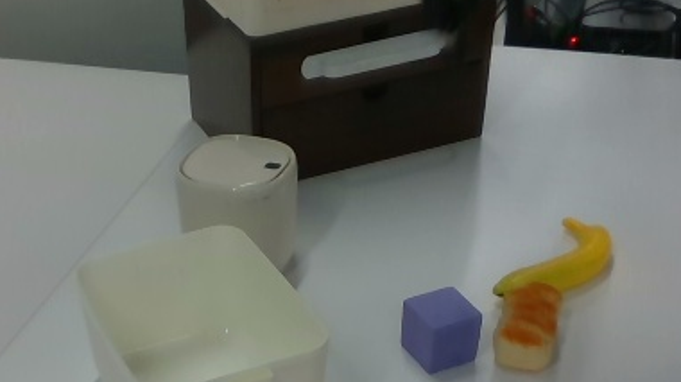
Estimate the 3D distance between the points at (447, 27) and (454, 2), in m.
0.030
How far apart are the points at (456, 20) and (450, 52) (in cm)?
3.5
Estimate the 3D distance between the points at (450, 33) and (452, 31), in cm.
0.3
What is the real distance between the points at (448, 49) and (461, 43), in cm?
1.3
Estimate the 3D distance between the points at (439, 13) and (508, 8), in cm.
12.7
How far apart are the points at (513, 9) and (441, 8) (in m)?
0.128
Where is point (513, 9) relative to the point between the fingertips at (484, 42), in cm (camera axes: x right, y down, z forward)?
3.1, -3.5, 0.6
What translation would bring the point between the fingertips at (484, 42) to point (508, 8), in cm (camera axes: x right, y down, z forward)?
2.7, -3.8, 1.0
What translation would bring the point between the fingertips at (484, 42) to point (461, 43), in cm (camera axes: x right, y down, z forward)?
-3.3, 1.2, -3.9
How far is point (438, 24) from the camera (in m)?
1.048
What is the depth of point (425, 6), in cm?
105.1
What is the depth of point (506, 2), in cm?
112.4
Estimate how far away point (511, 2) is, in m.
1.118
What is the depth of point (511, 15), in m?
1.127
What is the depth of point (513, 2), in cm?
111.6
